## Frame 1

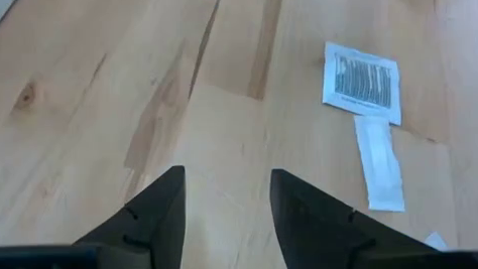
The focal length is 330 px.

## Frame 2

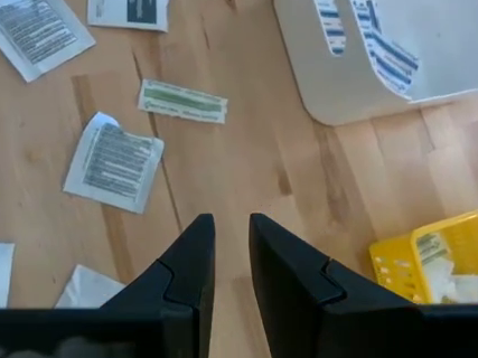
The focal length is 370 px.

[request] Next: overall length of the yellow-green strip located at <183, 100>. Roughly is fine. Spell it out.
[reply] six centimetres
